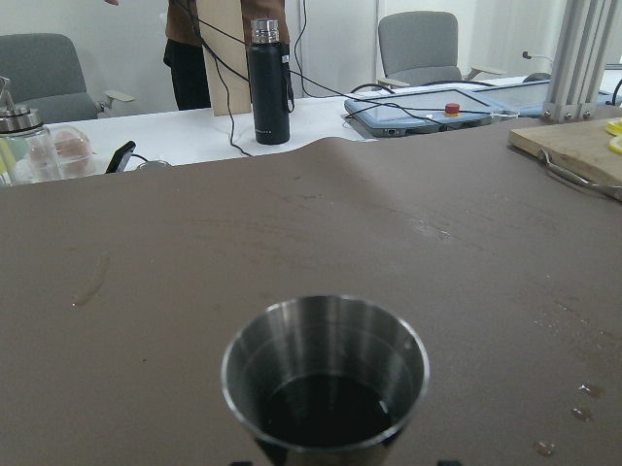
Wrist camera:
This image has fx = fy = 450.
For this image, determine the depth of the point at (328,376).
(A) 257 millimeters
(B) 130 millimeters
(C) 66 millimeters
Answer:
B
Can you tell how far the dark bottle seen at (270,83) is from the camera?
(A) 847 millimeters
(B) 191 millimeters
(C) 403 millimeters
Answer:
A
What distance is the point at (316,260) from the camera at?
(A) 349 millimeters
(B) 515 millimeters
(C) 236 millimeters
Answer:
A
